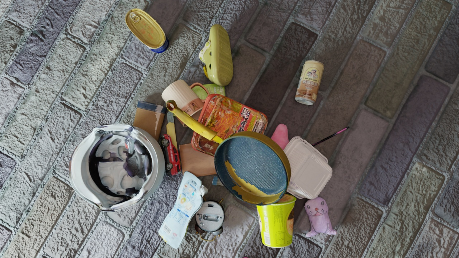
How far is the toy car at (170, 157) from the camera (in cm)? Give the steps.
Edge pixels: (165, 133), (175, 175)
True size ≈ 11.9 cm
Size in the image = √((175 - 165)² + (175 - 133)²) = 43 px
Focal length ≈ 330 px
Depth = focal length × true size / size in the image = 330 × 11.9 / 43 = 91.3 cm
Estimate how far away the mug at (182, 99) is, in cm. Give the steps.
Edge pixels: (166, 87), (203, 107)
True size ≈ 11.6 cm
Size in the image = √((203 - 166)² + (107 - 87)²) = 42 px
Depth = focal length × true size / size in the image = 330 × 11.6 / 42 = 91.1 cm
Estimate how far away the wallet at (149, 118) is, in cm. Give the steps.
Edge pixels: (164, 106), (155, 139)
True size ≈ 9.9 cm
Size in the image = √((164 - 155)² + (139 - 106)²) = 34 px
Depth = focal length × true size / size in the image = 330 × 9.9 / 34 = 96.1 cm
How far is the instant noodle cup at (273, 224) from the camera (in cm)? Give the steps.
Edge pixels: (285, 194), (285, 246)
True size ≈ 14.2 cm
Size in the image = 246 - 194 = 52 px
Depth = focal length × true size / size in the image = 330 × 14.2 / 52 = 90.1 cm
